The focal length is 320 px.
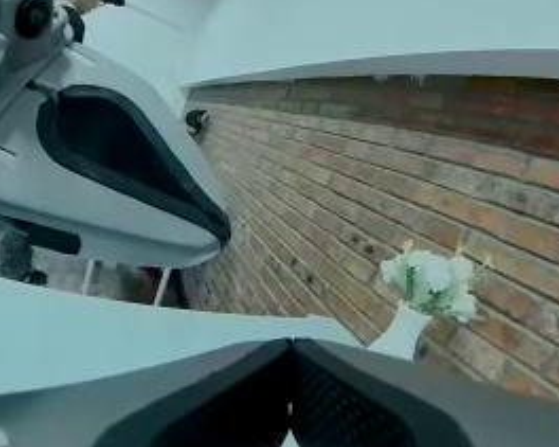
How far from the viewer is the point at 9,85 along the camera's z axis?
0.094m

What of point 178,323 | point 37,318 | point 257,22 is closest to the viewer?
point 37,318

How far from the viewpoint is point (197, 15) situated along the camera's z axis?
3.405 metres

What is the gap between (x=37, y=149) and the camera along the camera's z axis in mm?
96

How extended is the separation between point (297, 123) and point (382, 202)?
1.986 ft

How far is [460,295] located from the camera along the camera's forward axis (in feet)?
1.516

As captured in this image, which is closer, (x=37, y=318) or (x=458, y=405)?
(x=458, y=405)

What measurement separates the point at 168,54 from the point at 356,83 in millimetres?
3329

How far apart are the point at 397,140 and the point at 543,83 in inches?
14.82

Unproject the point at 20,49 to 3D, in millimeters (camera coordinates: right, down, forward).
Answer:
(-97, -61, 92)

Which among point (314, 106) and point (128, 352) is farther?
point (314, 106)

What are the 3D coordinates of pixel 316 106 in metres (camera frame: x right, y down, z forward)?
(0.137, -0.437, 1.155)

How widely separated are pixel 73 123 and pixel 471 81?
767mm

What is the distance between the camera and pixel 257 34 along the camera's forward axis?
1556 mm

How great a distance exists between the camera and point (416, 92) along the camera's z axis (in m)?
0.754

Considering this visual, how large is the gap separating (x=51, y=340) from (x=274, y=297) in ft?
2.571

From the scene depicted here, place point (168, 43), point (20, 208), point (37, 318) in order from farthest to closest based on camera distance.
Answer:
point (168, 43), point (37, 318), point (20, 208)

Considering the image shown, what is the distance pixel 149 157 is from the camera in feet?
0.426

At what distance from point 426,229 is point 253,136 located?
1.157 meters

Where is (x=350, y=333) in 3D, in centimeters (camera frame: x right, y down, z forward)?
(17.5, 27.9, 78.6)

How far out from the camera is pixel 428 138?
70.0 centimetres

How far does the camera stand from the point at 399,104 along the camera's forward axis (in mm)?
799

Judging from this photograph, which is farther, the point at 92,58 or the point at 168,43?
the point at 168,43
